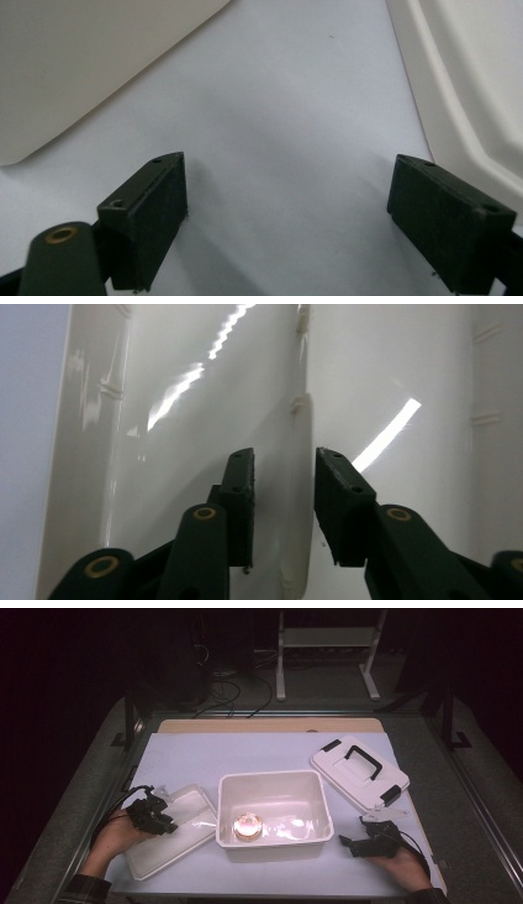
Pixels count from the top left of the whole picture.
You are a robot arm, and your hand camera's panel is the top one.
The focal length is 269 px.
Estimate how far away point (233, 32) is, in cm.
15.2
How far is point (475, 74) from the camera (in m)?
0.098
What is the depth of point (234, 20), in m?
0.157
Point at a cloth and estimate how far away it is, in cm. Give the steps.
Location: (290, 124)
Edges: (45, 148), (427, 148)
Size in pixels = 427 - 45 = 382 px
Physical size ≈ 17.0 cm
Distance = focal length · physical size / size in pixels = 269 · 17.0 / 382 = 12.0 cm
